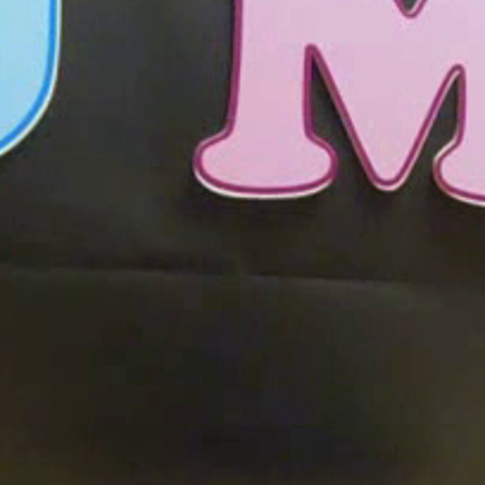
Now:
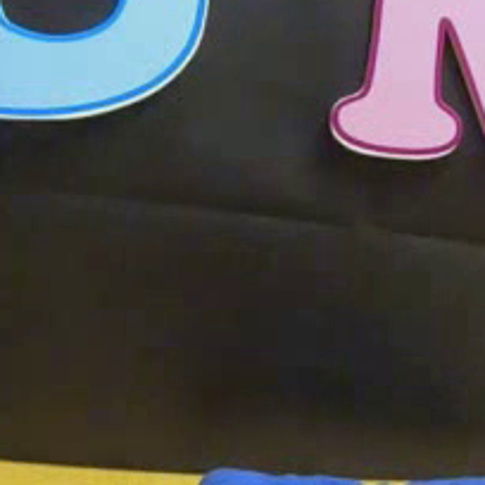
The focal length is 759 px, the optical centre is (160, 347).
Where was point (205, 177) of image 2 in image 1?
[68, 232]
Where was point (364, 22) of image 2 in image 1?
[225, 56]
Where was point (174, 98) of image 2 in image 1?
[31, 154]
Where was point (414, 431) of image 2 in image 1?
[316, 477]
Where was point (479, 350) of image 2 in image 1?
[376, 388]
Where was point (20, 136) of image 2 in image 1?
out of view
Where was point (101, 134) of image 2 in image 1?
out of view
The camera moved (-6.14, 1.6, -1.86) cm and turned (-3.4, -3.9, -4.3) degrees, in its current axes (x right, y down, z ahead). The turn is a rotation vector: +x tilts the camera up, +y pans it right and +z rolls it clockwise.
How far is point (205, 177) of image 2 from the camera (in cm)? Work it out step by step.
Match in image 1: (68, 232)
Lens distortion: too large to triangulate
Estimated depth ~ 62.7 cm
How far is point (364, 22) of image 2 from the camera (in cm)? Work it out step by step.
Match in image 1: (225, 56)
Lens distortion: too large to triangulate
Estimated depth ~ 59.5 cm
